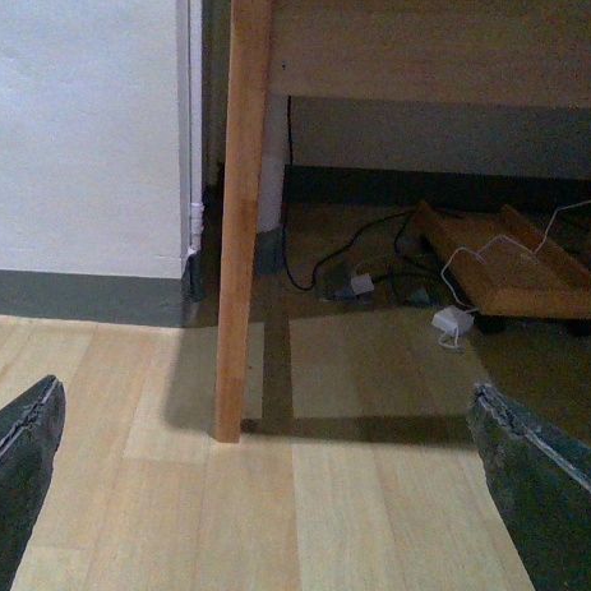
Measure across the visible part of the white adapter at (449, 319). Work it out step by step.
True span ≈ 6.8 cm
Opposite edges: (437, 312), (468, 329)
Span in the image = √((468 - 437)² + (329 - 312)²) = 35 px
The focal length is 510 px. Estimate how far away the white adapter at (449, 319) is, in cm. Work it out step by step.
Depth = focal length × true span / span in the image = 510 × 6.8 / 35 = 99.1 cm
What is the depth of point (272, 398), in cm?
85.1
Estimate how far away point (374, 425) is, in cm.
80.2
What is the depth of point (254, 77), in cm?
52.8
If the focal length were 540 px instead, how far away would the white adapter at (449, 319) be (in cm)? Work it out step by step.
Depth = focal length × true span / span in the image = 540 × 6.8 / 35 = 104.9 cm
